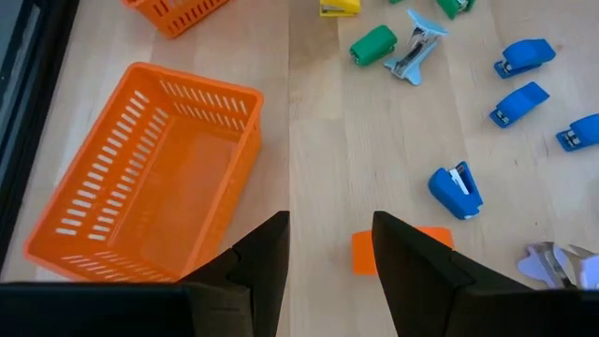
How far forward must the end effector still travel before its fingertips draw level with the orange basket at (134, 223)? In millimetres, please.
Answer:
121 mm
Tell me the along-axis distance from the gripper's tips to the small orange block at (365, 265). In millimetres, please.
Answer:
47 mm
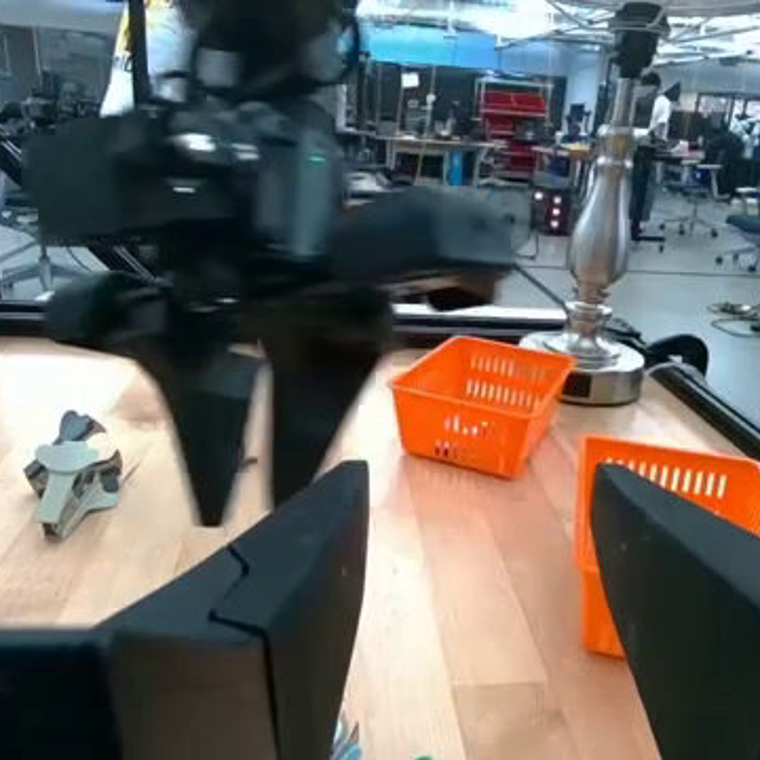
How far forward must the end effector still travel before its fingertips draw level with the orange basket at (718, 482)? In millimetres, please.
Answer:
287 mm
